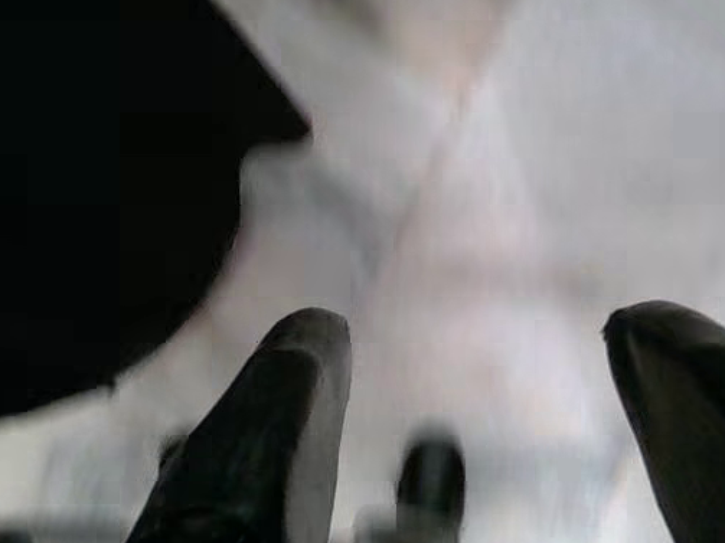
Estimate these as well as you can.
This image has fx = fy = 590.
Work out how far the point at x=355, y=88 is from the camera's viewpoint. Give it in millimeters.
696

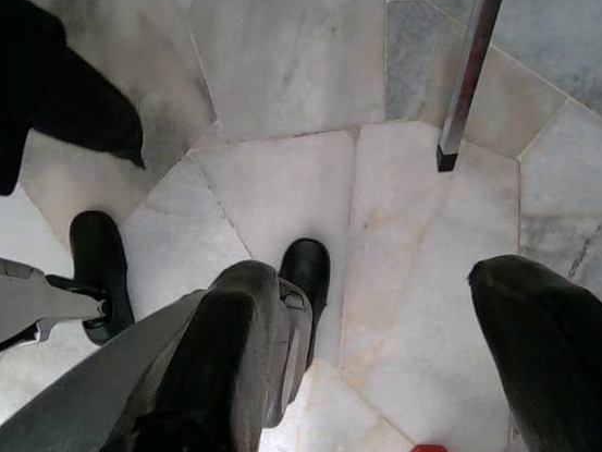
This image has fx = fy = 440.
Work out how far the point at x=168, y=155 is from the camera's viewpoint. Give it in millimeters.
646

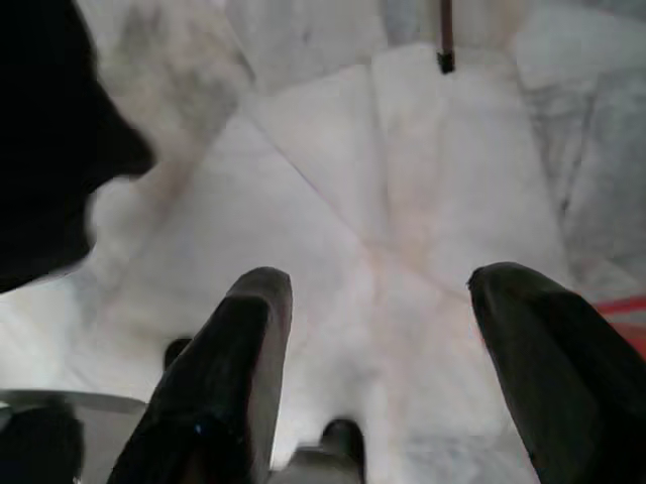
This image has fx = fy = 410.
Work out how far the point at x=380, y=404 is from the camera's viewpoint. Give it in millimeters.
634

